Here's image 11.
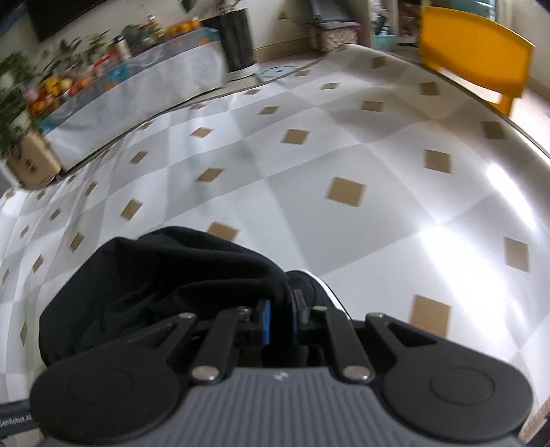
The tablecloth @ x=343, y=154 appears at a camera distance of 370 millimeters.
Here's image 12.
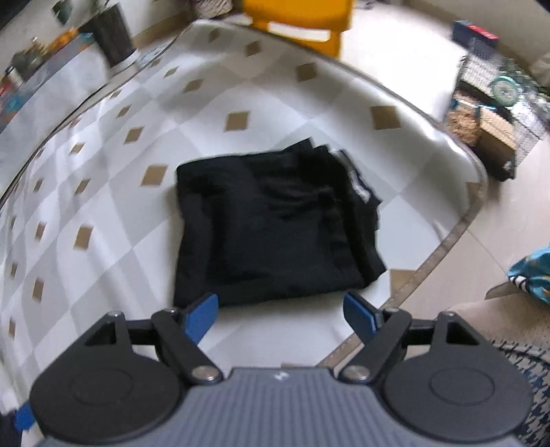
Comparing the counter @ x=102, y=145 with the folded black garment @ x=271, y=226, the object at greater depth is the counter.
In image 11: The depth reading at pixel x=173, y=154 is 513 millimeters.
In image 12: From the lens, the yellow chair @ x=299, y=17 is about 422 millimeters away.
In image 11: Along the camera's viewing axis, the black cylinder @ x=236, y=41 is 1166 millimeters out.
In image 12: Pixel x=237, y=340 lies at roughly 275 millimeters from the camera.
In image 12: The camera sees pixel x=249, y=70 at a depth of 466 millimeters.
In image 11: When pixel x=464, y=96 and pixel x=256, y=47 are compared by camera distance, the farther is pixel x=256, y=47.
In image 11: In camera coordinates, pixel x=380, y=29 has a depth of 1237 millimeters.
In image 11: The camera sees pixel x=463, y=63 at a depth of 365 millimeters.
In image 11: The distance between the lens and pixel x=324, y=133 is 424 millimeters.
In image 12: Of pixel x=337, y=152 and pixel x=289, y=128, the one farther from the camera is pixel x=289, y=128.
